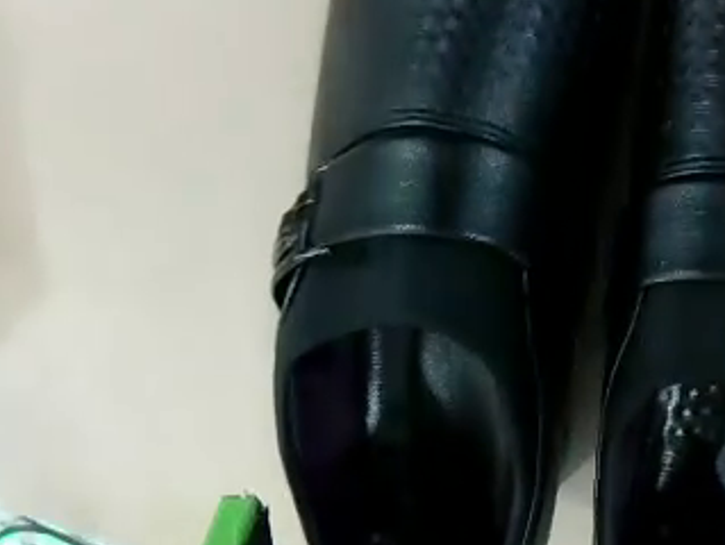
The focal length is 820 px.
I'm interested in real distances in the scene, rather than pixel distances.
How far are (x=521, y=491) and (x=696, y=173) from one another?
0.08 meters

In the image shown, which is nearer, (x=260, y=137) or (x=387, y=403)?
(x=387, y=403)

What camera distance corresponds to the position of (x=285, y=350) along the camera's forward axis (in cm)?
19.3

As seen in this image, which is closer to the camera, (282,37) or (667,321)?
(667,321)

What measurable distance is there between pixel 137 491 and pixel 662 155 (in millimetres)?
288

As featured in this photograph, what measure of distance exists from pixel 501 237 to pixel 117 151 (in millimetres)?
192

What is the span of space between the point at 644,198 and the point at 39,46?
256 mm

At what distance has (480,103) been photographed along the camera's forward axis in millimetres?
171

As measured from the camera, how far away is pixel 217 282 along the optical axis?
30.5 centimetres

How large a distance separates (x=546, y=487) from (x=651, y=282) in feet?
0.21

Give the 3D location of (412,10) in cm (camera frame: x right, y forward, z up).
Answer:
(1.0, 18.1, 6.0)

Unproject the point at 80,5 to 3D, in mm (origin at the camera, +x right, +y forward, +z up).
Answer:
(-112, 298, 103)

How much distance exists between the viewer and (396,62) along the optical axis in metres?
0.18

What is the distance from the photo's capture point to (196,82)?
0.28 m

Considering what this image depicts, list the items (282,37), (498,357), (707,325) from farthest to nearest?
(282,37) → (498,357) → (707,325)

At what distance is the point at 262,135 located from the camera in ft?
0.92

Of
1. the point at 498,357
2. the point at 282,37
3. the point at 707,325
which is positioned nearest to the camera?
the point at 707,325

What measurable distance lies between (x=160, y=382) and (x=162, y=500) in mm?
61

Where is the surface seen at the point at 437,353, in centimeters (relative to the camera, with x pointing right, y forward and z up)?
(1.6, 17.4, -1.7)

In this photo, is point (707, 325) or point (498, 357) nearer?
point (707, 325)

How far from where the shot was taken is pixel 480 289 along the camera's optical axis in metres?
0.17

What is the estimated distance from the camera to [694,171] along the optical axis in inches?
5.93

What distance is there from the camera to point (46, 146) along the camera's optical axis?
1.067ft
